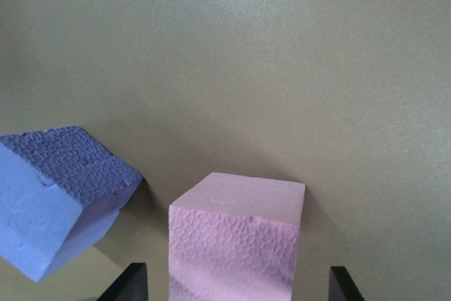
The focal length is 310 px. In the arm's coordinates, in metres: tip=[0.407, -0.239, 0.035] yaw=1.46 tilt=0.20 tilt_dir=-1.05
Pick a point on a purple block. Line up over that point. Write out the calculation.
Purple block: at (66, 188)
Where the gripper would land: (238, 281)
Gap right in the image: about -0.085 m
Gap up in the image: about 0.053 m
Image right, in the arm's axes = (cos(yaw), sin(yaw)) = (cos(1.46), sin(1.46)) = (0.111, 0.994)
Image up, in the arm's axes = (-sin(yaw), cos(yaw)) = (-0.994, 0.111)
Move = gap right * image right + gap up * image up = -0.085 * (0.111, 0.994) + 0.053 * (-0.994, 0.111) = (-0.062, -0.079) m
Goal = tip + move = (0.407, -0.239) + (-0.062, -0.079) = (0.345, -0.318) m
Distance to move = sqrt((-0.062)^2 + (-0.079)^2) = 0.100 m
Lined up to begin with (within 0.02 m)? 0.100 >= 0.02, so no
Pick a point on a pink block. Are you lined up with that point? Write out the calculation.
Pink block: at (235, 224)
Where the gripper would land: (238, 281)
Gap right in the image: about 0.004 m
Gap up in the image: about 0.042 m
Image right, in the arm's axes = (cos(yaw), sin(yaw)) = (cos(1.46), sin(1.46)) = (0.111, 0.994)
Image up, in the arm's axes = (-sin(yaw), cos(yaw)) = (-0.994, 0.111)
Move = gap right * image right + gap up * image up = 0.004 * (0.111, 0.994) + 0.042 * (-0.994, 0.111) = (-0.041, 0.009) m
Goal = tip + move = (0.407, -0.239) + (-0.041, 0.009) = (0.366, -0.230) m
Distance to move = sqrt((-0.041)^2 + 0.009^2) = 0.042 m
Lined up (within 0.02 m)? 0.042 >= 0.02, so no
